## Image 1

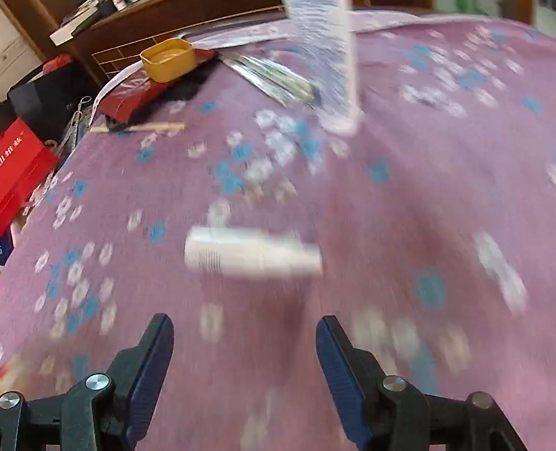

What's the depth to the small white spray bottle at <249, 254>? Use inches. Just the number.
8.7
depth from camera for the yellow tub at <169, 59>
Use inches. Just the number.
13.8
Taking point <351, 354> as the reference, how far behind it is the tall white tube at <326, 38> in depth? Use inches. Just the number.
5.0
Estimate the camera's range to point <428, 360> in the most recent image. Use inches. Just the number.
6.6
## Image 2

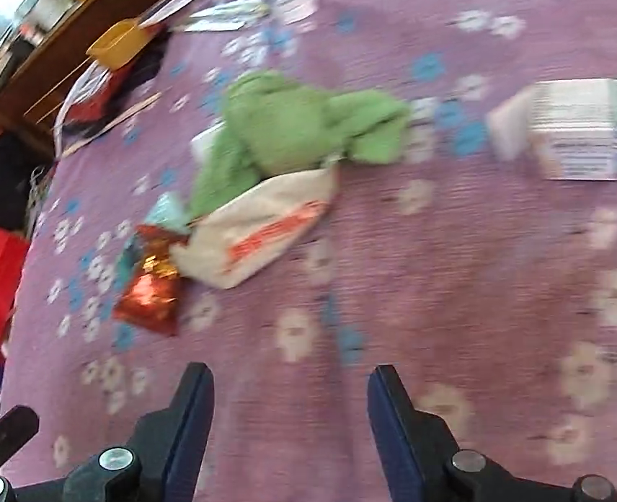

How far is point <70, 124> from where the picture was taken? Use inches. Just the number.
20.4
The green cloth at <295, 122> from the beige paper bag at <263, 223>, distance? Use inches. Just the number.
2.3
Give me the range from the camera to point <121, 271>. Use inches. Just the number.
13.8
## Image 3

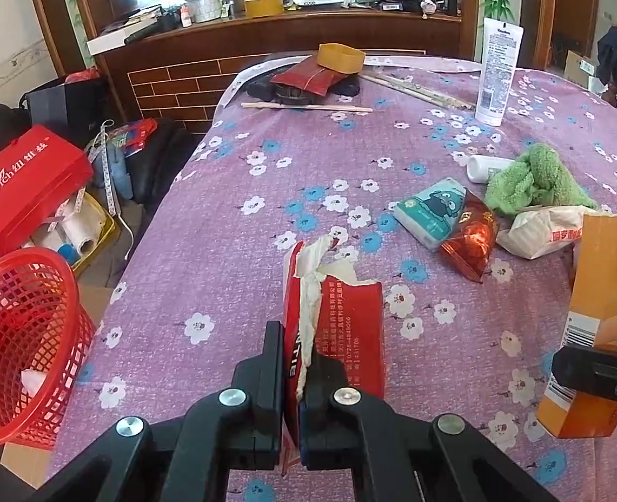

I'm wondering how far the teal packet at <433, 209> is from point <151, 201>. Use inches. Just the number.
32.4
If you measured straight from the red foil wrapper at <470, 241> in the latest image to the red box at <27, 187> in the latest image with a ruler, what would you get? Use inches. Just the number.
35.9
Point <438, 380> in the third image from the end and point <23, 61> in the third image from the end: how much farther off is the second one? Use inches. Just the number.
35.1
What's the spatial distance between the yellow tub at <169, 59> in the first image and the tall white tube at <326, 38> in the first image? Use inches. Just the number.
9.1
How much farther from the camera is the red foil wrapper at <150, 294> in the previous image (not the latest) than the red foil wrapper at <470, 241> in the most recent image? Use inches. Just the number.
1.5
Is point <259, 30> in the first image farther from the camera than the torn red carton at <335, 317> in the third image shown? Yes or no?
Yes.
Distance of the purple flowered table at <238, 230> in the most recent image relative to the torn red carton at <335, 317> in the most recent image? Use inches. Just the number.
7.2
